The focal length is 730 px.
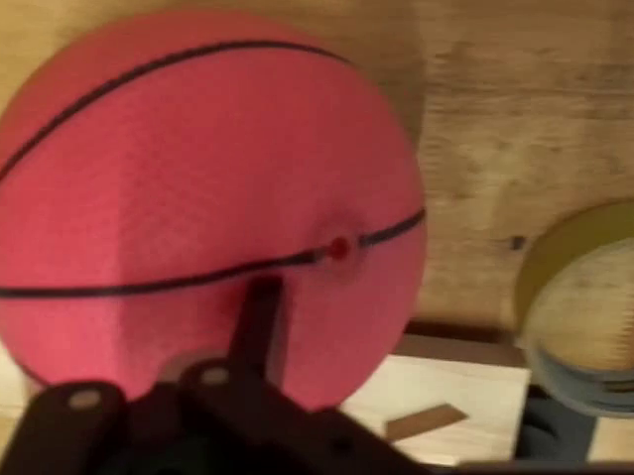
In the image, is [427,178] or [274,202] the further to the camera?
[427,178]

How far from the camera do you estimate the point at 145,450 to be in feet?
0.368

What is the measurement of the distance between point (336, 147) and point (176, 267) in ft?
0.148

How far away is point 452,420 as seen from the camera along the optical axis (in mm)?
282

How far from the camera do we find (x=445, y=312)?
28.5 cm

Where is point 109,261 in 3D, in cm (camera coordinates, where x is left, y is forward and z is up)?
(4.2, 15.0, -0.5)

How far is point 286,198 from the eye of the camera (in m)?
0.158

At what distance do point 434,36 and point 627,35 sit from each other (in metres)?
0.060

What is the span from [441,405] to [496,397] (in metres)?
0.021

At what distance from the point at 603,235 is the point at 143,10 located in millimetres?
168

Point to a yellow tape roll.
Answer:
(597, 258)

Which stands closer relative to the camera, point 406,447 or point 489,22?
point 489,22

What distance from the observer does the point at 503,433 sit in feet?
0.924

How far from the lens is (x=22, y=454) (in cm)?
9.9

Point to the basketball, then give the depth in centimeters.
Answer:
[182, 178], 15.2 centimeters

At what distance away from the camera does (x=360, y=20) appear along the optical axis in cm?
22.6

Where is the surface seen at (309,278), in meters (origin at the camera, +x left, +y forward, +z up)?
(0.002, 0.163, -0.009)

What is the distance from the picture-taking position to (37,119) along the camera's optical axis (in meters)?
0.159

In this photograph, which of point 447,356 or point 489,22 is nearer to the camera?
point 489,22
